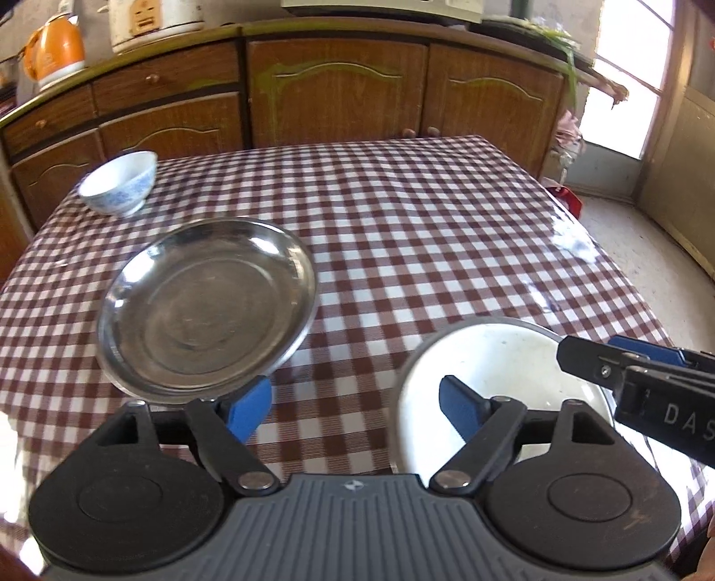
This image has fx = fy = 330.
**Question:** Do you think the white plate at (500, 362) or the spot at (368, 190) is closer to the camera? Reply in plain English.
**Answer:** The closer one is the white plate at (500, 362).

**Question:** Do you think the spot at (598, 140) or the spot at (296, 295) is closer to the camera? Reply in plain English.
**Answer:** The closer one is the spot at (296, 295).

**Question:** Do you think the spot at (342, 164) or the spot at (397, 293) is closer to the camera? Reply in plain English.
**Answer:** The closer one is the spot at (397, 293).

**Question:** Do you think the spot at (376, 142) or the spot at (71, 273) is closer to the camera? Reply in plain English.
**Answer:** The closer one is the spot at (71, 273).

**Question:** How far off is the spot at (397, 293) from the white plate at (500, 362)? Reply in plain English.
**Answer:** Close to 0.136 m.

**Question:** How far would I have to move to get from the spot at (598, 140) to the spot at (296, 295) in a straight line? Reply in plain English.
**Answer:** Just about 2.035 m.

